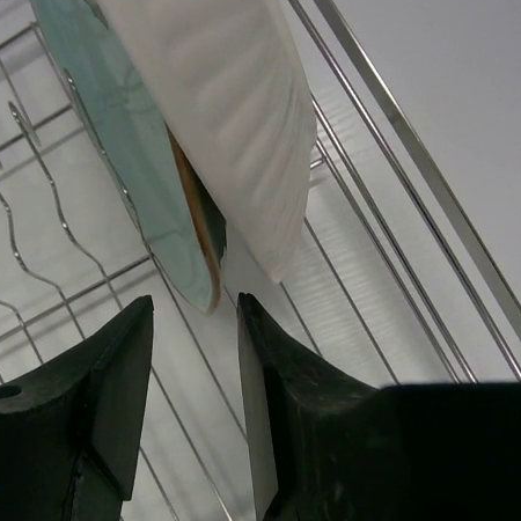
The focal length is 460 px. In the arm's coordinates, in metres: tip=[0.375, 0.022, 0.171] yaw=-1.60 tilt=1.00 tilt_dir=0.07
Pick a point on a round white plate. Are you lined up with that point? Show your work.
Round white plate: pixel (204, 34)
Spot straight below the gripper: (237, 303)
Error right in the picture ≈ 0.012 m, ignoring height (the point only appears left of the landing spot because of the viewpoint)
Error up in the picture ≈ 0.064 m
Picture right, in the arm's axes = (cos(yaw), sin(yaw)) = (cos(-1.60), sin(-1.60)) = (-0.029, -1.000)
Picture up, in the arm's axes = (-sin(yaw), cos(yaw)) = (1.000, -0.029)
Move = error right × picture right + error up × picture up = 0.012 × (-0.029, -1.000) + 0.064 × (1.000, -0.029) = (0.064, -0.014) m
Target = tip + move = (0.375, 0.022) + (0.064, -0.014) = (0.439, 0.008) m
Length of the move = √(0.064² + (-0.014)²) = 0.066 m
Lined up (within 0.02 m)? 0.066 ≥ 0.02, so no
